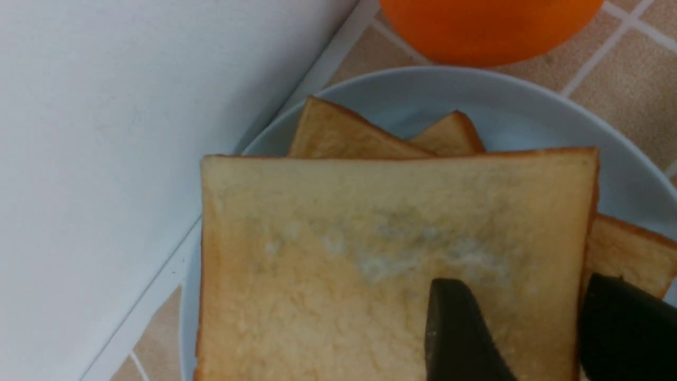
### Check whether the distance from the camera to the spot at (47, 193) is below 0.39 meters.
Yes.

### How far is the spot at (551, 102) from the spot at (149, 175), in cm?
About 15.7 centimeters.

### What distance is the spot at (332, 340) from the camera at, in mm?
About 125 millimeters.

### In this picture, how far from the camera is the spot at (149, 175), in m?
About 0.202 meters.

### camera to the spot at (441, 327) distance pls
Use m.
About 0.093 meters.

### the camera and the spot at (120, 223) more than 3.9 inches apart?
Yes.

